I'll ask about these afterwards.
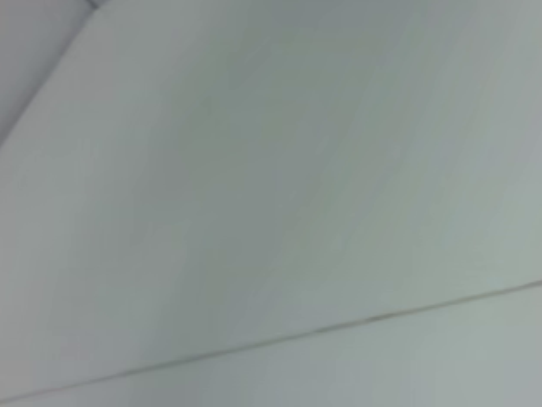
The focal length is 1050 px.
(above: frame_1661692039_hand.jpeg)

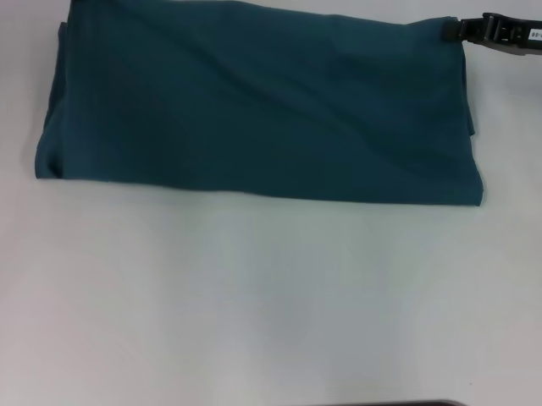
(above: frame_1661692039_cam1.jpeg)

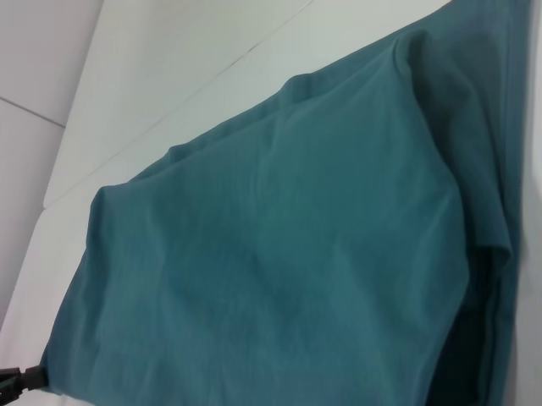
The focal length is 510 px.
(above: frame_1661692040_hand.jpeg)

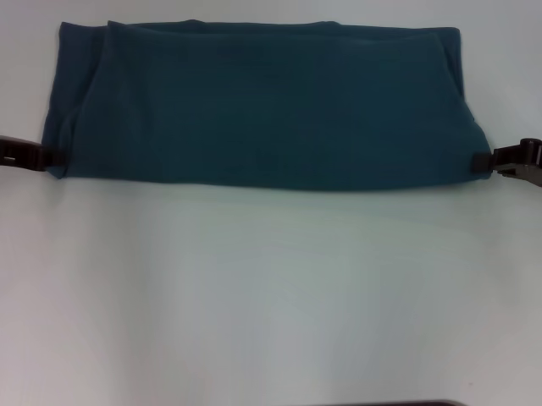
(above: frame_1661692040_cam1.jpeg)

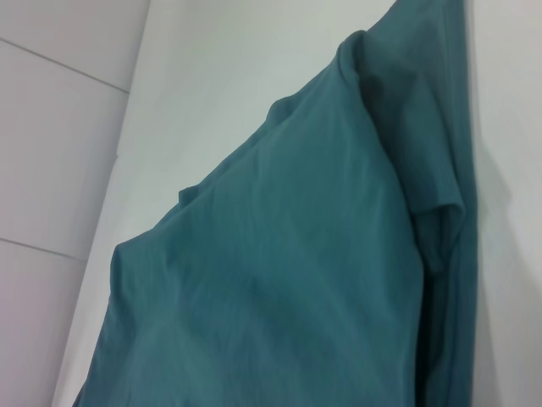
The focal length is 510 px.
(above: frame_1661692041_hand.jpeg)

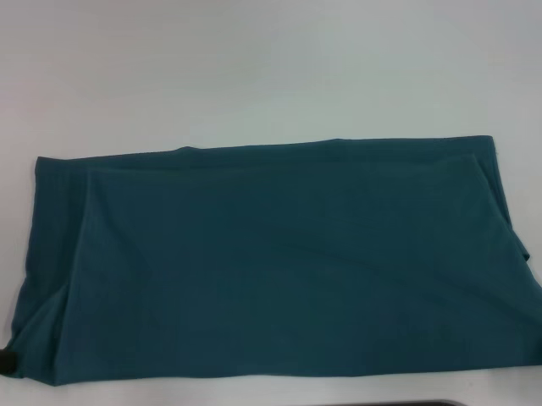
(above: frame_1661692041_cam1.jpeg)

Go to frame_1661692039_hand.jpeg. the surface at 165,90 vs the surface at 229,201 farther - the surface at 165,90
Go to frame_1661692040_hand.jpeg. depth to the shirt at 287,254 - 33.1 cm
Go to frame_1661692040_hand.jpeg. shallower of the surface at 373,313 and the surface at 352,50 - the surface at 373,313
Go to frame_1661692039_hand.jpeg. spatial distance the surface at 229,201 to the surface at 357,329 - 20.8 cm
